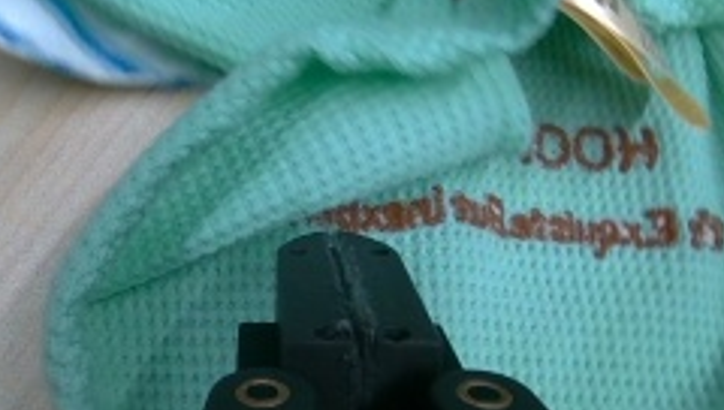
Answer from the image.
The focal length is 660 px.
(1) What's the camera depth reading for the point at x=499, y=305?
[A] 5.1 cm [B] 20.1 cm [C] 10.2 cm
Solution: C
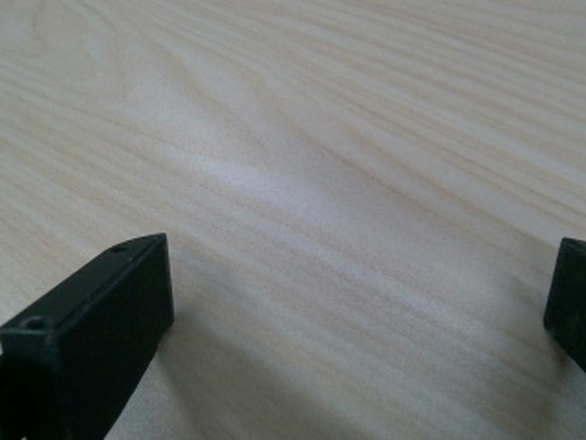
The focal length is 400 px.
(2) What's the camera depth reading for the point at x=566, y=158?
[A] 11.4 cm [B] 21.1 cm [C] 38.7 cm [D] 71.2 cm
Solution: A
